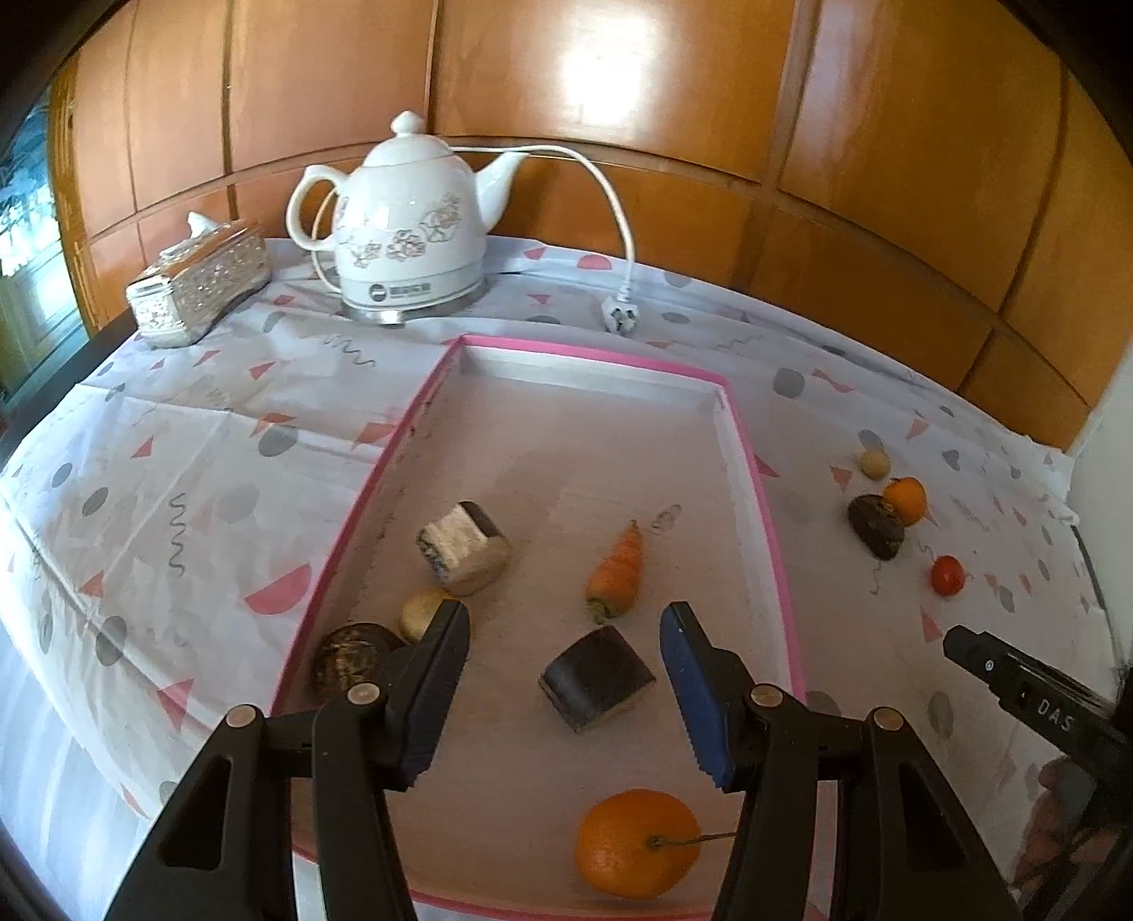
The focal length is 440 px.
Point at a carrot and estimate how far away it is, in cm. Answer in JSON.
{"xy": [617, 571], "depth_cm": 17.9}
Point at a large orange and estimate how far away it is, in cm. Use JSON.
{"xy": [638, 844], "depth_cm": 9.4}
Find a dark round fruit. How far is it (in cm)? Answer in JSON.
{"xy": [351, 659], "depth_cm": 13.2}
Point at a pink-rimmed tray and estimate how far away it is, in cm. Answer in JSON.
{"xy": [708, 520], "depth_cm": 22.5}
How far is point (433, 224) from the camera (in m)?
0.295
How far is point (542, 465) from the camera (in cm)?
23.8
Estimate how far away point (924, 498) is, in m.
0.236
